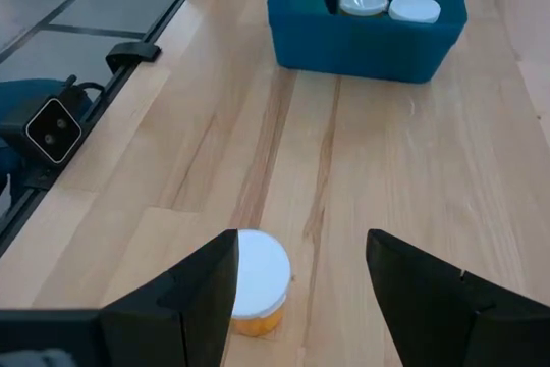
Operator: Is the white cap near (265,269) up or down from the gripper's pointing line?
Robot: Down.
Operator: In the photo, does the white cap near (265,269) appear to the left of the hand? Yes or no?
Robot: Yes.
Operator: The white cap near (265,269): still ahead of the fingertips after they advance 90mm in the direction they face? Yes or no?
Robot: No.
